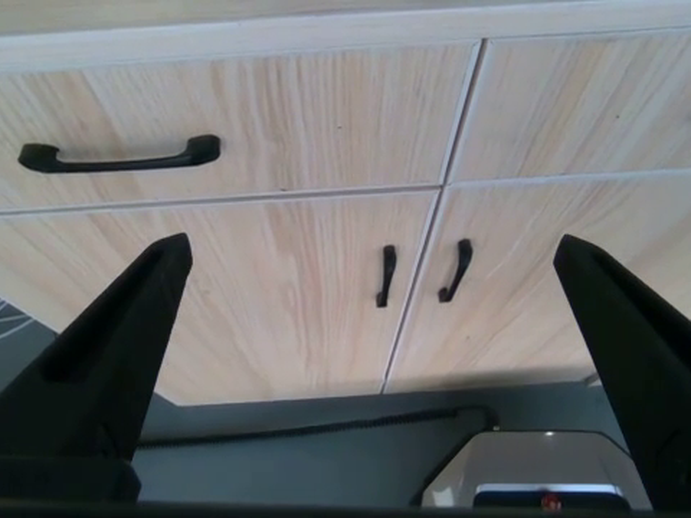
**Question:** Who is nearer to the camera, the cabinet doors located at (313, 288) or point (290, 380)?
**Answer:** cabinet doors located at (313, 288)

